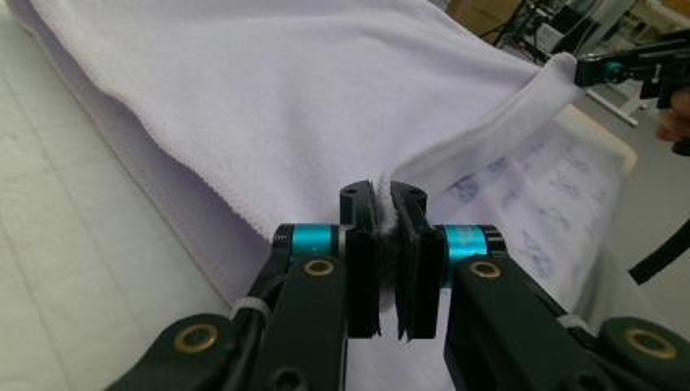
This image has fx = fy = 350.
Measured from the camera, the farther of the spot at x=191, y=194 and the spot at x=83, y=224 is the spot at x=191, y=194.
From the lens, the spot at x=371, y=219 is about 9 cm away.
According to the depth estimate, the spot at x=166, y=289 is 12 cm from the camera.
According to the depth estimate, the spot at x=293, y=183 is 16 cm from the camera.
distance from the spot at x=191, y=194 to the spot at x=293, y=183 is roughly 4 cm
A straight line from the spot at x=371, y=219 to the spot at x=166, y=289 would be 8 cm long.
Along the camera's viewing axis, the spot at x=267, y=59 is 23 cm out.
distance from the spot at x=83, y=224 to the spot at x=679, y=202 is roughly 288 cm
